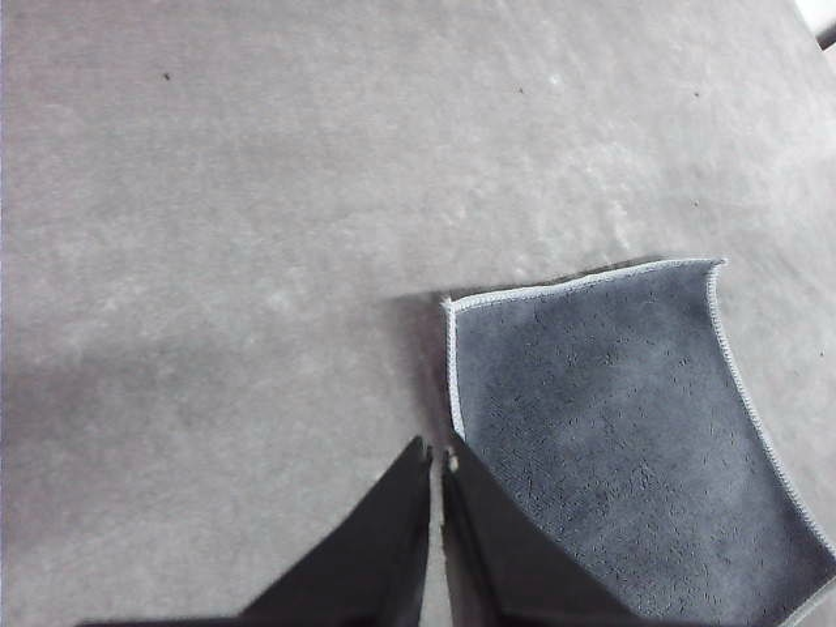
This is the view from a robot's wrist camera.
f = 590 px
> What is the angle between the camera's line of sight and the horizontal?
53°.
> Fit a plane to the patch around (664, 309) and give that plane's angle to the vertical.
84°.
